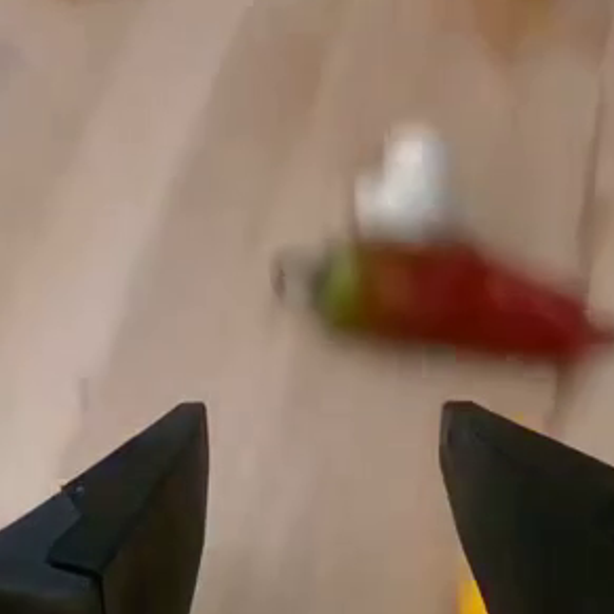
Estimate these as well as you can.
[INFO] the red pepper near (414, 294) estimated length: 115 mm
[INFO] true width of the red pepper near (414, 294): 42 mm
